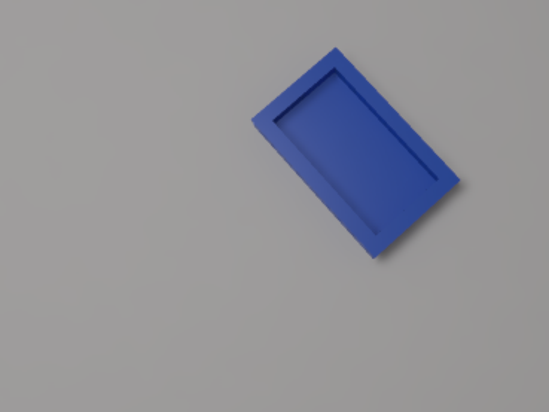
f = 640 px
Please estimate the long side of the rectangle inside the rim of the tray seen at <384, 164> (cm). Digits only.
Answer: 6.8
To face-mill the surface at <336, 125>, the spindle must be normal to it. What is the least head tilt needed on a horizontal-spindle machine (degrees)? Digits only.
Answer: 90
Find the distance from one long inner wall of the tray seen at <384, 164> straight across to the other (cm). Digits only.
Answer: 3.7
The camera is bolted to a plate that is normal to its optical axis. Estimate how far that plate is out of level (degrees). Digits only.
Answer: 8
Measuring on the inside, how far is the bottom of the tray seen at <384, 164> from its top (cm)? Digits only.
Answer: 0.8
